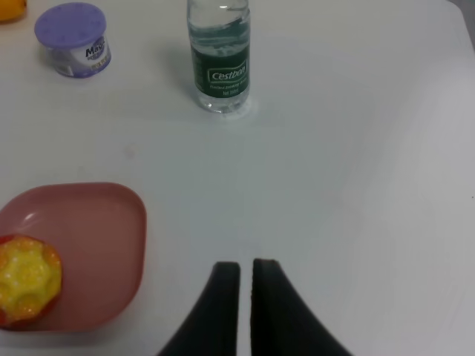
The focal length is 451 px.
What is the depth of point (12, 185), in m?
0.418
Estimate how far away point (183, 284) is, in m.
0.365
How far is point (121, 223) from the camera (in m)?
0.398
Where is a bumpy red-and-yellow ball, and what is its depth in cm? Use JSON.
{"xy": [26, 277], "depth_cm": 31.3}
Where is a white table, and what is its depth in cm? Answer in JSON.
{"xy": [356, 185], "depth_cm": 42.9}
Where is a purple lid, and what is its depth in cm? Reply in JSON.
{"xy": [71, 37], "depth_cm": 46.4}
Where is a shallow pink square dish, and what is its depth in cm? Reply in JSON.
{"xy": [110, 223], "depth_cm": 39.8}
